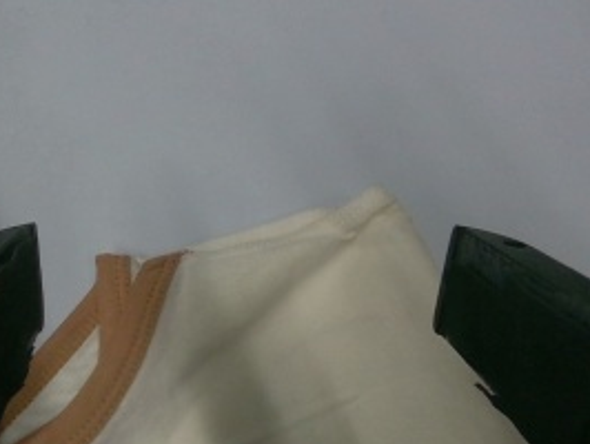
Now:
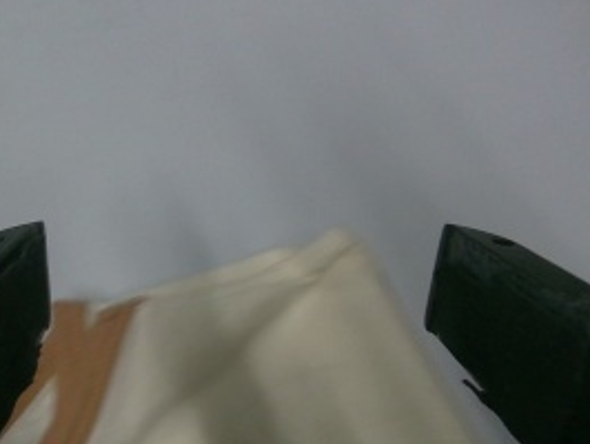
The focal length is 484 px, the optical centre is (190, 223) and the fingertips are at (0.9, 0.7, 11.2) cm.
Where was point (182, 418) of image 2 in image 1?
[221, 365]
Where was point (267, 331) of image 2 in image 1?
[305, 284]
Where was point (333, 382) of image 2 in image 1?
[370, 333]
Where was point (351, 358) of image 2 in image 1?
[388, 310]
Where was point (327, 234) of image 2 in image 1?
[365, 194]
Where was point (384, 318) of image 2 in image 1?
[420, 273]
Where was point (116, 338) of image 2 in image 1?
[160, 288]
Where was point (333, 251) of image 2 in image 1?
[370, 210]
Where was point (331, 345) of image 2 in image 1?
[368, 297]
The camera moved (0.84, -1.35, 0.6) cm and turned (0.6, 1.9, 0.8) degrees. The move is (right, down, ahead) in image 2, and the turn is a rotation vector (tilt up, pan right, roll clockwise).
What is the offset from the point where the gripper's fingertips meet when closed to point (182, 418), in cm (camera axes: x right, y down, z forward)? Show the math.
Match in image 1: (221, 365)
Lens distortion: small
Without the rotation = (221, 365) rotated by (-0.6, -1.9, -0.8) degrees = (207, 370)
Shift in y = 370 - 418 = -48 px
Pixels from centre = 370 - 223 = 147 px
Depth = (focal length * move down - pixels from centre * move ahead) / shift = (484 * (-1.35) - 147 * 0.6) / (-48) = (-653.4 - 88.2) / (-48) = -741.6 / (-48) = 15.5 cm
Right of the camera = (x - centre x) * depth / focal length = (182 - 190) * 15.5 / 484 = -0.3 cm
Down from the camera = (y - centre y) * depth / focal length = (418 - 223) * 15.5 / 484 = 6.2 cm
From the fingertips = (right, down, depth) - fingertips = (-0.3, 6.2, 15.5) - (0.9, 0.7, 11.2) = (-1.2, 5.5, 4.3) cm
If I closed now, would that point be between the fingertips? no
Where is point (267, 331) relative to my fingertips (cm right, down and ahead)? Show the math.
Match in image 1: (305, 284)
Lens distortion: small
Without the rotation = (305, 284) rotated by (-0.6, -1.9, -0.8) degrees = (289, 287)
Shift in y = 287 - 331 = -44 px
Pixels from centre = 287 - 223 = 64 px
Depth = (focal length * move down - pixels from centre * move ahead) / shift = (484 * (-1.35) - 64 * 0.6) / (-44) = (-653.4 - 38.4) / (-44) = -691.8 / (-44) = 15.7 cm
Right of the camera = (x - centre x) * depth / focal length = (267 - 190) * 15.7 / 484 = 2.5 cm
Down from the camera = (y - centre y) * depth / focal length = (331 - 223) * 15.7 / 484 = 3.5 cm
From the fingertips = (right, down, depth) - fingertips = (2.5, 3.5, 15.7) - (0.9, 0.7, 11.2) = (1.6, 2.8, 4.5) cm
If I closed now, would that point be between the fingertips? no
